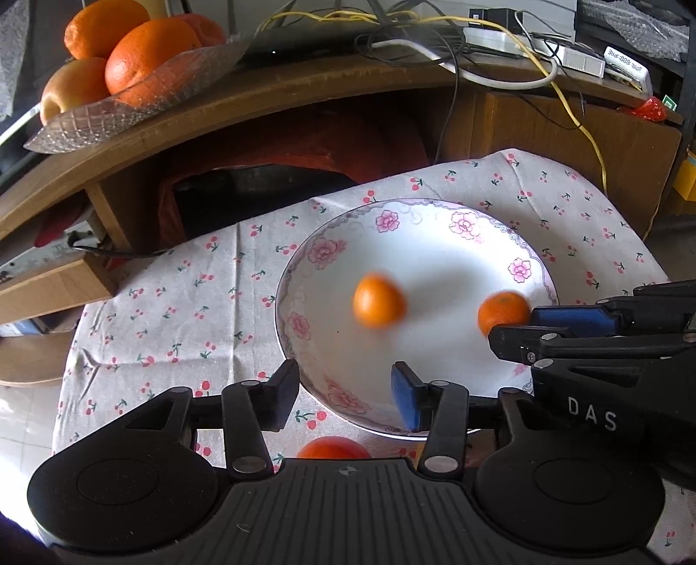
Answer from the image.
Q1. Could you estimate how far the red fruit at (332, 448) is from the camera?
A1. 14.4 cm

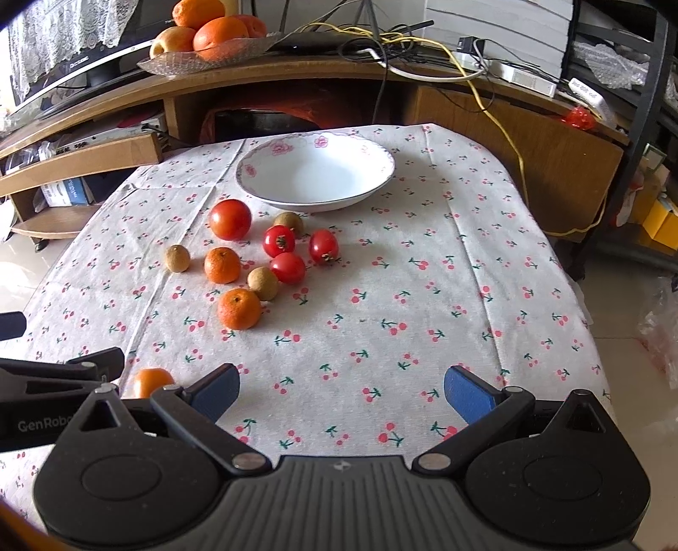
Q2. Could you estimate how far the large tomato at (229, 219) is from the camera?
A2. 27.8 cm

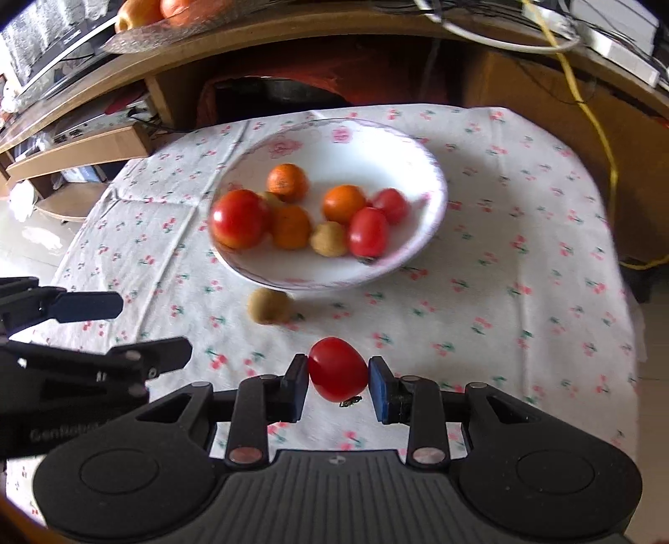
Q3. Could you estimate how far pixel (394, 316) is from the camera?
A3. 20.6 cm

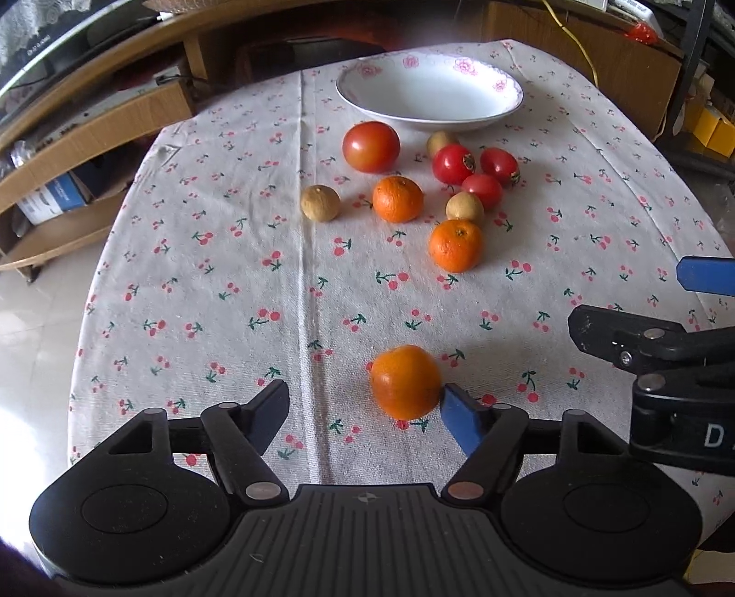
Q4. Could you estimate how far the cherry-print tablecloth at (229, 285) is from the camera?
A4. 21.1 cm

